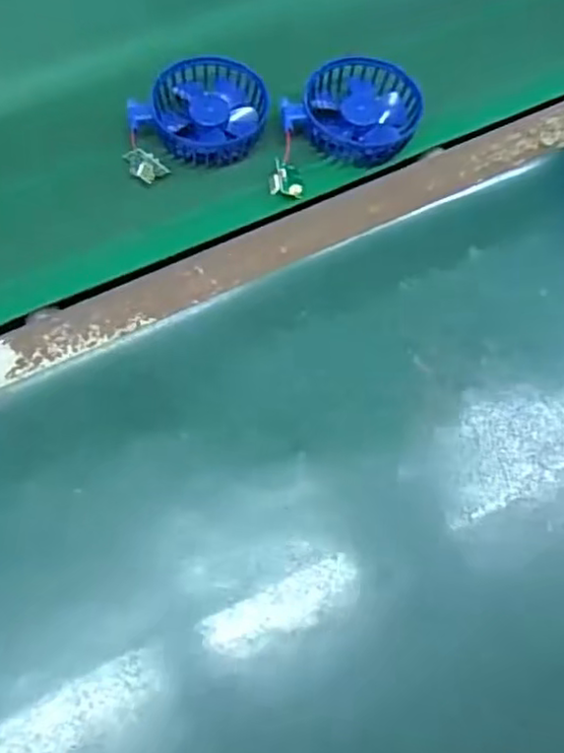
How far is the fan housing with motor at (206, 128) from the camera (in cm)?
51.3
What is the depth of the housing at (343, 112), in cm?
51.8
